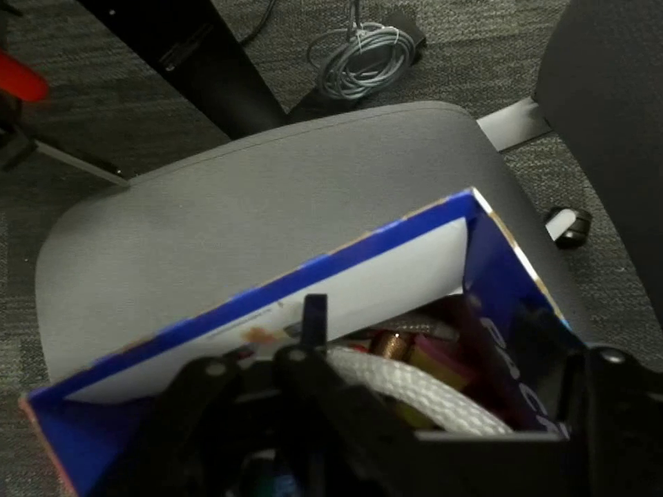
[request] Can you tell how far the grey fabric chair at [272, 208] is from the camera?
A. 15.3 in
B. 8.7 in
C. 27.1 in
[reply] A. 15.3 in
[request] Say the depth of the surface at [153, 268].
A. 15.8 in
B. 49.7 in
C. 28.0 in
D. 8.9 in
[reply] A. 15.8 in
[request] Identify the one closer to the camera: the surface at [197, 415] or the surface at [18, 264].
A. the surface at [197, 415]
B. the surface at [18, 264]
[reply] A. the surface at [197, 415]
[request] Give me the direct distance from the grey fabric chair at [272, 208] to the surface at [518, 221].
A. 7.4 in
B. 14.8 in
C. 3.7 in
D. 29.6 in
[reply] A. 7.4 in
